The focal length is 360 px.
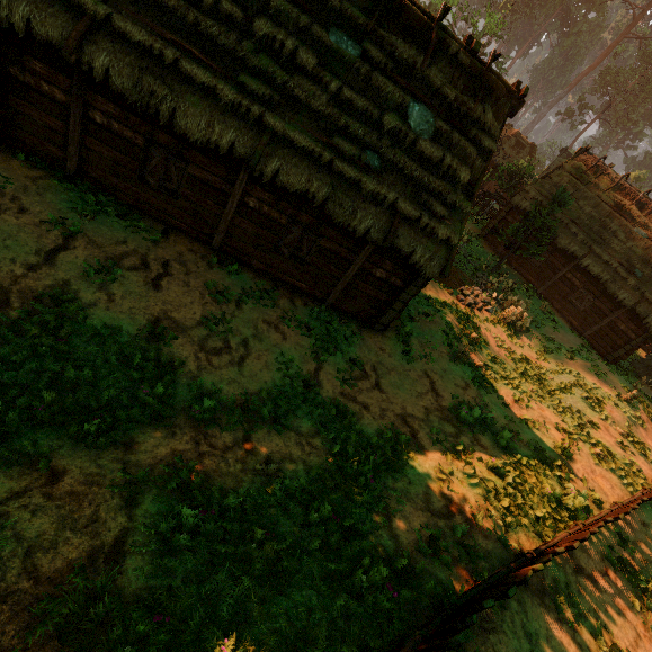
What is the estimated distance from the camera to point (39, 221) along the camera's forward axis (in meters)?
8.61

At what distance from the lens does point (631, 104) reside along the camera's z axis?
58.9 m

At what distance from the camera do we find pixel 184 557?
14.5ft

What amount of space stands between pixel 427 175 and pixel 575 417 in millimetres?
10945

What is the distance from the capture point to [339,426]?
866 centimetres

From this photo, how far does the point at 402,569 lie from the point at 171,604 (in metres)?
3.47

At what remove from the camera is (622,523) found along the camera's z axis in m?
9.75

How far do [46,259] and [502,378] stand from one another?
15153mm

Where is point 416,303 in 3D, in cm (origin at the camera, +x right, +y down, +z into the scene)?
(404, -98, 1592)

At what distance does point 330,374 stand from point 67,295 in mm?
6378

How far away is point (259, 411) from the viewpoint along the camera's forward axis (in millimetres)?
8186

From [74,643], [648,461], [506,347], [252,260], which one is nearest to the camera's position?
[74,643]

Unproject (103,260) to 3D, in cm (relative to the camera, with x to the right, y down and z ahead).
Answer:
(-528, -154, 881)

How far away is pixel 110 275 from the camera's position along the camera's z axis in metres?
8.65

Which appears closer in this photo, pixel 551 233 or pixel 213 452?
pixel 213 452

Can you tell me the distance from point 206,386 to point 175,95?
6577 millimetres

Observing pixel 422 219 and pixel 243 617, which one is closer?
pixel 243 617

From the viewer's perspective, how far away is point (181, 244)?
10.6 m

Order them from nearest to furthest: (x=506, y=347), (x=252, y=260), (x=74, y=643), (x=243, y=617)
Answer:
(x=74, y=643) → (x=243, y=617) → (x=252, y=260) → (x=506, y=347)

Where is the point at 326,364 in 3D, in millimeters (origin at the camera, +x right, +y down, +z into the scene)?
(19, 1119, 10375)

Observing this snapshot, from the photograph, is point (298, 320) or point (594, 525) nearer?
point (594, 525)

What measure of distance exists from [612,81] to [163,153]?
248ft

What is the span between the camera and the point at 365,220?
994cm
